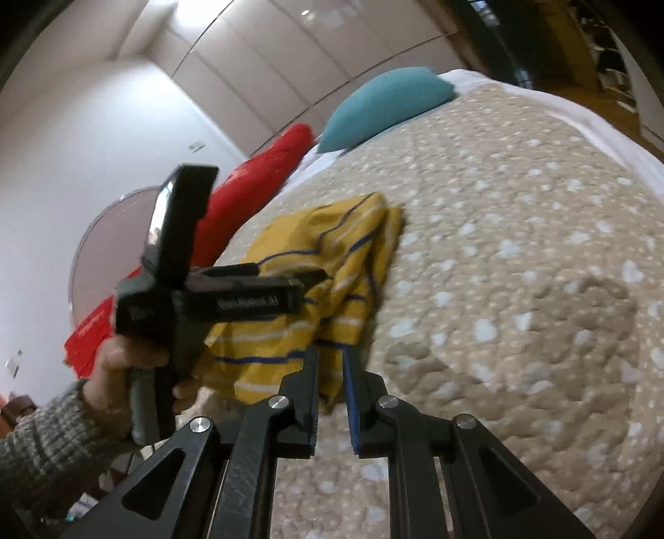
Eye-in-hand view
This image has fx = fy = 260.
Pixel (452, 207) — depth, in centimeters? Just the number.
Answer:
21.4
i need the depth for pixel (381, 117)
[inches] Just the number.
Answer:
21.9
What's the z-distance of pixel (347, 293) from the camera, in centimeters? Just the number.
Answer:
19.2
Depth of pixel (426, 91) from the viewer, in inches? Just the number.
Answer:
18.1
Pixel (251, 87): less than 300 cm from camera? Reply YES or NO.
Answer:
YES
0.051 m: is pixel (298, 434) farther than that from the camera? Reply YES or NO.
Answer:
YES
